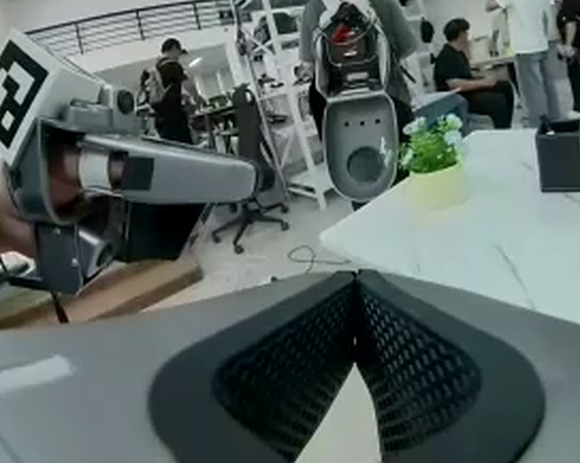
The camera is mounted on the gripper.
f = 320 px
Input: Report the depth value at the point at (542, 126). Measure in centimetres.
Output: 49.0 centimetres
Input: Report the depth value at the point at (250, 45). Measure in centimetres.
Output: 258.4 centimetres
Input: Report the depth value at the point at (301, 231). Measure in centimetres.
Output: 251.2 centimetres
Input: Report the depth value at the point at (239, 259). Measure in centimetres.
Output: 244.0 centimetres
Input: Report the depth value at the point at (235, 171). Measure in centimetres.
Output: 19.3 centimetres
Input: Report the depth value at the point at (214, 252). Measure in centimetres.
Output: 266.4 centimetres
